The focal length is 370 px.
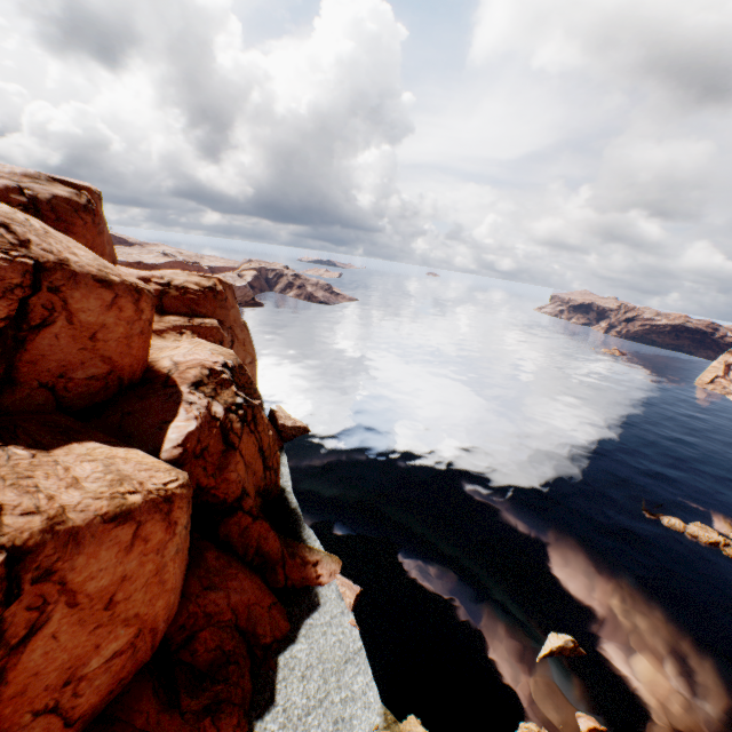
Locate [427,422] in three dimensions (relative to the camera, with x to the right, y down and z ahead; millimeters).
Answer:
(10188, 9426, 60938)

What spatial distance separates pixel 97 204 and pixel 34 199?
647cm

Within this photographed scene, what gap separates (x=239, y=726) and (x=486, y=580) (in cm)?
2249

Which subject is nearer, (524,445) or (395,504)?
(395,504)

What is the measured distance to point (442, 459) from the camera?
51.0 meters

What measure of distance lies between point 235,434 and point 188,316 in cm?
2225

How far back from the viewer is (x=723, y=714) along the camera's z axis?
25422 millimetres

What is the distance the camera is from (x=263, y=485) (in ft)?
114

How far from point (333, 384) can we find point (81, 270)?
49527mm

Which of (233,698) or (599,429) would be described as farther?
(599,429)

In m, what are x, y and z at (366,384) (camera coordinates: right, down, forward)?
(0.11, 3.75, 72.81)

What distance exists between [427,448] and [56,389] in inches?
1678

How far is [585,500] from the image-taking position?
153 ft

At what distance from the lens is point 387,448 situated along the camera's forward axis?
2029 inches

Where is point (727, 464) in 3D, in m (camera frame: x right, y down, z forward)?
(61.26, 16.74, 61.94)

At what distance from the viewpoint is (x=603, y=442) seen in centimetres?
6347

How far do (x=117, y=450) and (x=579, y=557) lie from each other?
42.1m

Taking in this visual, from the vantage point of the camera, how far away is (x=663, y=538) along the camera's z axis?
4197 cm

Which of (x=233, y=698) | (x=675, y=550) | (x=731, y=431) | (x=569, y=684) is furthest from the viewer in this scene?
(x=731, y=431)

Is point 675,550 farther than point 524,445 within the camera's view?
No

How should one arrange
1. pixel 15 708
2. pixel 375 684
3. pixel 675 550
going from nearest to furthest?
pixel 15 708 → pixel 375 684 → pixel 675 550

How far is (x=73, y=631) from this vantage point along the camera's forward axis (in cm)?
1521

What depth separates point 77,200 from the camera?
95.2 feet
